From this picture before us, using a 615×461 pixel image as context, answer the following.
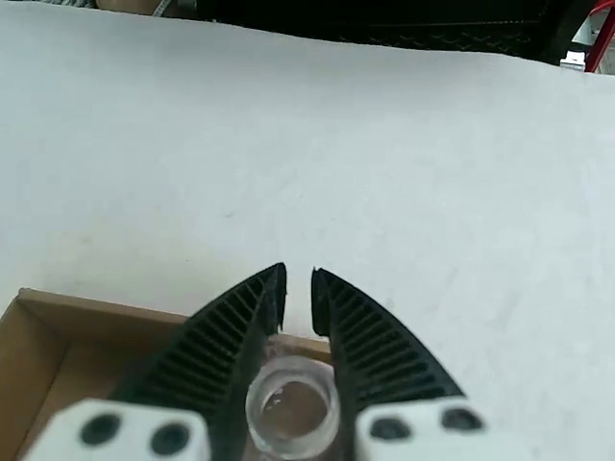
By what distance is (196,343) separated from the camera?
0.102m

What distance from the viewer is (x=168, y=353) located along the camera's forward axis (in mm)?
96

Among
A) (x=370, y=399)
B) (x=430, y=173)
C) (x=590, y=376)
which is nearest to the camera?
(x=370, y=399)

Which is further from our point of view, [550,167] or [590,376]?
[550,167]

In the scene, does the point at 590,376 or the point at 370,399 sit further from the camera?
the point at 590,376

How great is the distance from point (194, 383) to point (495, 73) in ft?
1.139

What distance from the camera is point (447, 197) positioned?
0.275 m

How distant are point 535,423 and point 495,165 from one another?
0.162 m

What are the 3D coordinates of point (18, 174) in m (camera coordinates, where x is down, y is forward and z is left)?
(-0.037, 0.282, 0.193)

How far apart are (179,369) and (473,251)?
0.202 metres

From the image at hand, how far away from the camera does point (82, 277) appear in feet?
0.787

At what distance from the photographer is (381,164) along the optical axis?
291 millimetres

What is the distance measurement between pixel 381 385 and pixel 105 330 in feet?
0.499

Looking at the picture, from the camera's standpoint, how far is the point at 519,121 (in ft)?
1.038

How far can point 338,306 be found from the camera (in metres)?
0.120

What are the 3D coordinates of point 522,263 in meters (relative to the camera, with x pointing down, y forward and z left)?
(0.019, 0.249, -0.118)

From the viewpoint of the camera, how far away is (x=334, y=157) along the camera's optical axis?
0.963 feet

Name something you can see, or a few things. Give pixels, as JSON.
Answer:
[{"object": "clear bottle", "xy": [291, 408]}]
